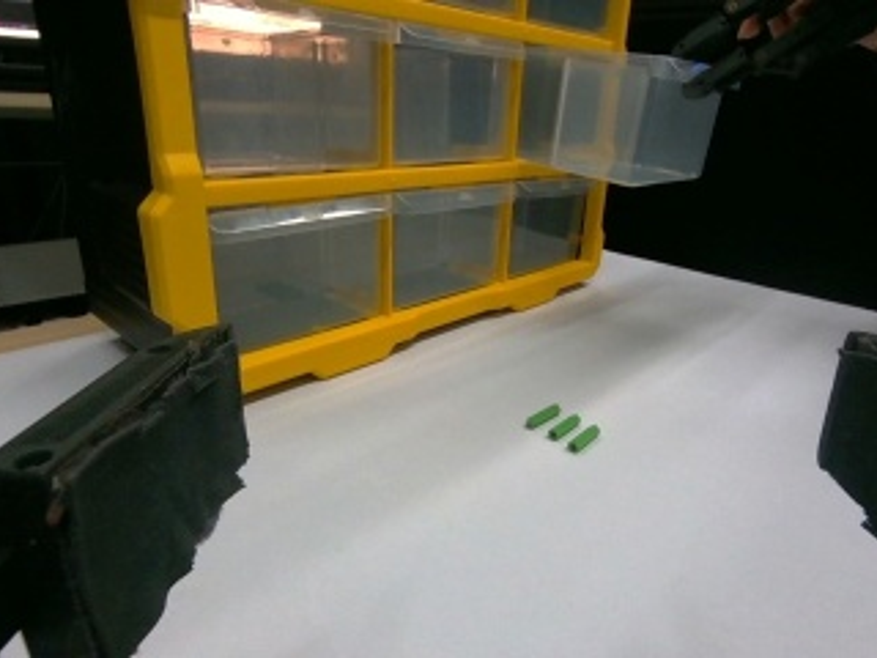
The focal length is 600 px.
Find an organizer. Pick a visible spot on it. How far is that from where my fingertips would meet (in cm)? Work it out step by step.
Where the fingertips would meet: pixel (527, 369), depth ≈ 11.4 cm
Organizer: pixel (363, 198), depth ≈ 35.2 cm
Ahead = object depth - fingertip depth = 35.2 - 11.4 = 23.8 cm
Right of the fingertips ≈ -7.7 cm
Down from the fingertips ≈ -8.5 cm
Total distance = √(ahead² + right² + down²) = √(23.8² + (-7.7)² + (-8.5)²) = 26.4 cm
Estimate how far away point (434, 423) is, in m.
0.323
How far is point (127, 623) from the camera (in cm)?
6.6
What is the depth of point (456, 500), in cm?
26.4
